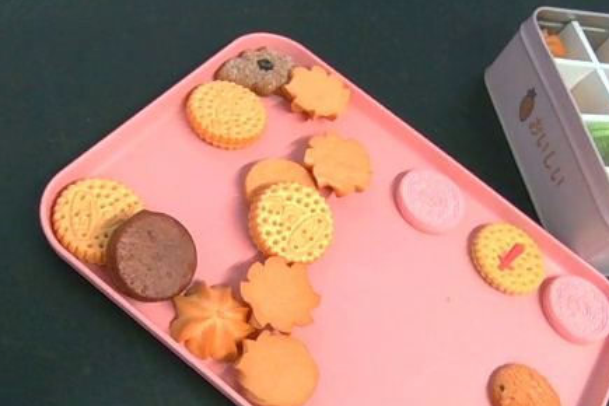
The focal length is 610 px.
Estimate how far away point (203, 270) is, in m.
0.321
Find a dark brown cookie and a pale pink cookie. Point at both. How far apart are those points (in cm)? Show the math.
Dark brown cookie: pixel (150, 247), depth: about 29.2 cm
Pale pink cookie: pixel (578, 312), depth: about 36.4 cm
Gap across the image: about 24.9 cm
Depth gap = 36.4 - 29.2 = 7.2 cm
Distance = sqrt(gap across the image^2 + depth gap^2) = sqrt(24.9^2 + 7.2^2) = 25.9 cm
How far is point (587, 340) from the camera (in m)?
0.360
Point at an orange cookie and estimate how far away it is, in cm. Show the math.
Position in the image: (277, 293)
Edge pixels: (266, 260), (293, 328)
Span in pixels = sqrt((293 - 266)^2 + (328 - 260)^2) = 73 px
Real span: about 3.8 cm
Depth = focal length * real span / span in pixels = 610 * 3.8 / 73 = 31.8 cm
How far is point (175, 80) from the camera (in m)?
0.377
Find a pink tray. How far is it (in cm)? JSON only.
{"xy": [415, 331], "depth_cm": 33.7}
